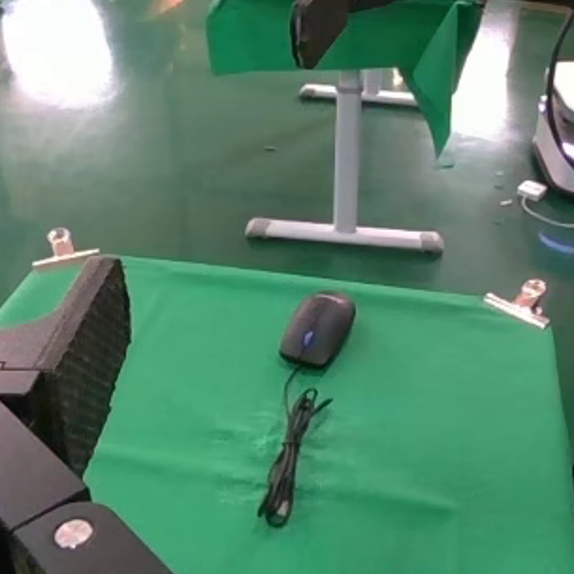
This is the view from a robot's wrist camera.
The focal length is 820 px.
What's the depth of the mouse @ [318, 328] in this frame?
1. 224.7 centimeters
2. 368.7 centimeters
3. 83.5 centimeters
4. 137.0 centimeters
3. 83.5 centimeters
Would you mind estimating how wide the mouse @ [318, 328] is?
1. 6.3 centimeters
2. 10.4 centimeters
1. 6.3 centimeters
